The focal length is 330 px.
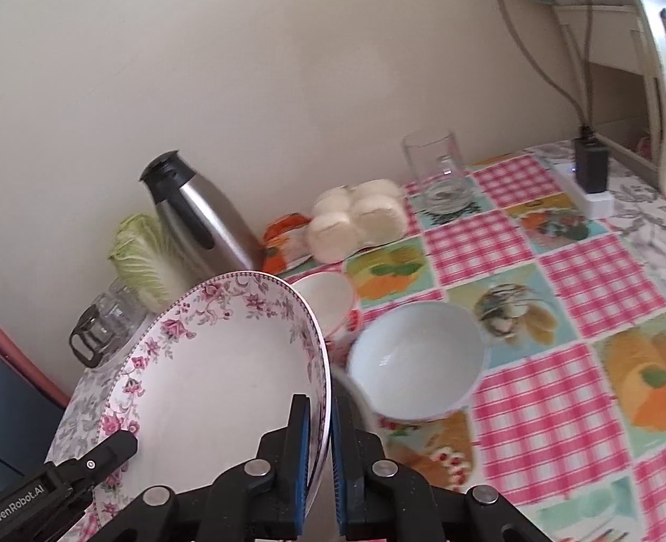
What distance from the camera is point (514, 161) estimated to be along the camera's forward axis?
1.592 feet

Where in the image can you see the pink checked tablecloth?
(575,315)

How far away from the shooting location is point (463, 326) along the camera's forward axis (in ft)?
0.829

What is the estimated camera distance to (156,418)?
0.177 m

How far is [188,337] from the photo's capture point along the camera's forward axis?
19.9 cm

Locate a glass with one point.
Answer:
(437, 172)

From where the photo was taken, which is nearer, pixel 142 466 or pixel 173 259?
pixel 142 466

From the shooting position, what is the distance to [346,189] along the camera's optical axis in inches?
20.53

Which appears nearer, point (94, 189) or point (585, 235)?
point (585, 235)

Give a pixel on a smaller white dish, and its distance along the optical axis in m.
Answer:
(328, 297), 0.359 m

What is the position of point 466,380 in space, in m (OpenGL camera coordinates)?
(0.102, -0.079, -0.222)

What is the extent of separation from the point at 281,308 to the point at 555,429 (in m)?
0.225

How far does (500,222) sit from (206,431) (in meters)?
0.411

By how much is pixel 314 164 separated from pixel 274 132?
101 mm

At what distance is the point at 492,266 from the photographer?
1.134 feet

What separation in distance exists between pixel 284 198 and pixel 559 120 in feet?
2.012

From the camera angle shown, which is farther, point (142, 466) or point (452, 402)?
point (452, 402)

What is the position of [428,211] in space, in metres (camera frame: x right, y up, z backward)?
(0.150, 0.097, -0.496)

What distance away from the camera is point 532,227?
1.182ft

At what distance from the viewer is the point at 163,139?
0.573m

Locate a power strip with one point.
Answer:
(596, 204)
